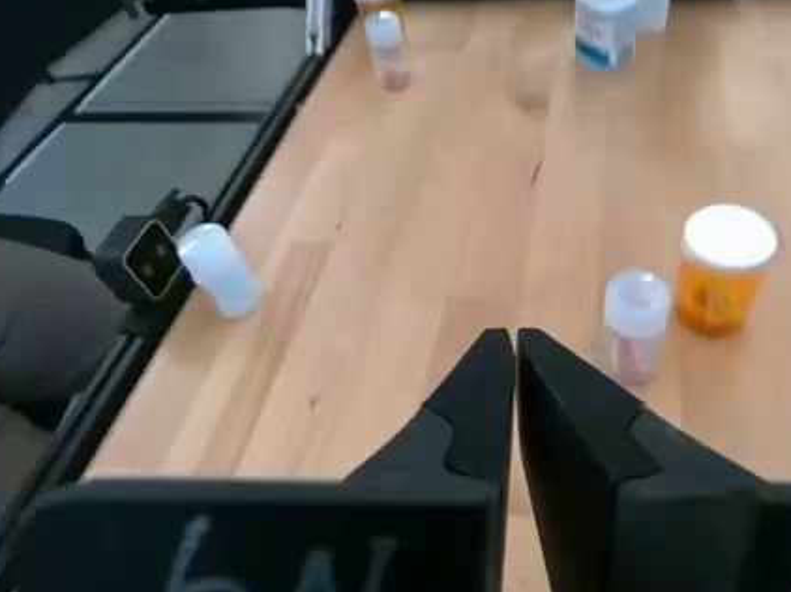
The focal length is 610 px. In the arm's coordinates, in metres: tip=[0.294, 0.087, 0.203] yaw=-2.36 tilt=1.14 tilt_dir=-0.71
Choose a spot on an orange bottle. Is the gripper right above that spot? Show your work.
Orange bottle: pixel (720, 268)
Where the gripper would land: below the image
Offset right in the image ≈ 0.101 m
Offset up in the image ≈ 0.145 m
Image right, in the arm's axes = (cos(yaw), sin(yaw)) = (cos(-2.36), sin(-2.36)) = (-0.710, -0.704)
Image up, in the arm's axes = (-sin(yaw), cos(yaw)) = (0.704, -0.710)
Move = offset right × image right + offset up × image up = 0.101 × (-0.710, -0.704) + 0.145 × (0.704, -0.710) = (0.030, -0.174) m
New position = tip + move = (0.294, 0.087) + (0.030, -0.174) = (0.324, -0.087) m
Length of the move = √(0.030² + (-0.174)²) = 0.177 m
Lined up (within 0.02 m)? 0.177 ≥ 0.02, so no
